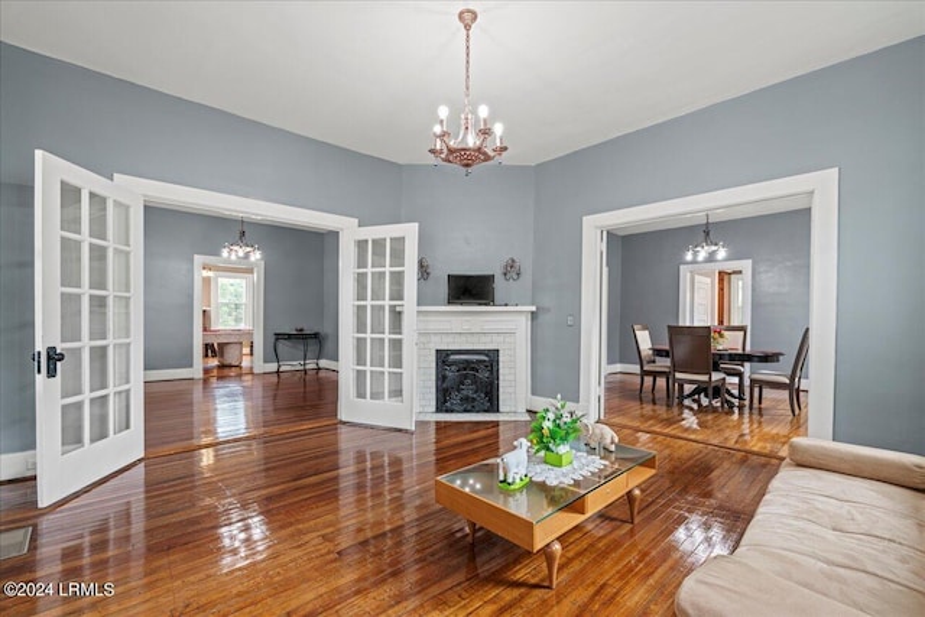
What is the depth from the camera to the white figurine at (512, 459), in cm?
209.8
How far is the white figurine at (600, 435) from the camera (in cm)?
265.6
